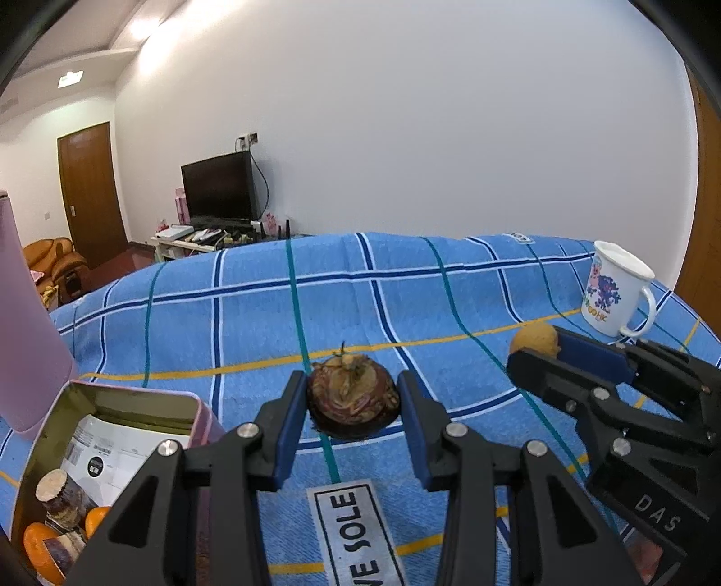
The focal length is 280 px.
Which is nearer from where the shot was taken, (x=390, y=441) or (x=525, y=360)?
(x=525, y=360)

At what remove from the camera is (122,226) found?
2835 mm

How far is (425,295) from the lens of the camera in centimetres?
26.9

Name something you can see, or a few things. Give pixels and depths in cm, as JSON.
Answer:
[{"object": "dark purple mangosteen", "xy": [353, 397], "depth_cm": 10.2}, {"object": "open pink tin", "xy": [198, 415], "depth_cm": 11.8}, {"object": "blue plaid cloth", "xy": [406, 289], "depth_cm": 26.9}]

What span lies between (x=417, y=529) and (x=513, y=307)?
256mm

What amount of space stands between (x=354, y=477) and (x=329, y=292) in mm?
166

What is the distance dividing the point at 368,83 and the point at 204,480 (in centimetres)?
142.5

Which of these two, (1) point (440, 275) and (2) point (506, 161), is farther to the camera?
(2) point (506, 161)

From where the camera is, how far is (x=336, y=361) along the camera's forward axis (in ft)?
0.367

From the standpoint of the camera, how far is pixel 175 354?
8.26 inches

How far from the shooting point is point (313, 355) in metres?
0.220

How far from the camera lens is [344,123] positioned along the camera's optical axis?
112.3 cm

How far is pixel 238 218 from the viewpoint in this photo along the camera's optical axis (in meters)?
1.574

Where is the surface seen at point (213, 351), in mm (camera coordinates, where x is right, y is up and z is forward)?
(-121, -38, 216)

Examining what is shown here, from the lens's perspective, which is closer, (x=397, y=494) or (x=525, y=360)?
(x=525, y=360)

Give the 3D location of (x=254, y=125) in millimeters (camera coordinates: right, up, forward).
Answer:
(-601, 1111, 1325)

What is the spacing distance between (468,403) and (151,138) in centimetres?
321.0

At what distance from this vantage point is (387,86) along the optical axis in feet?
3.087
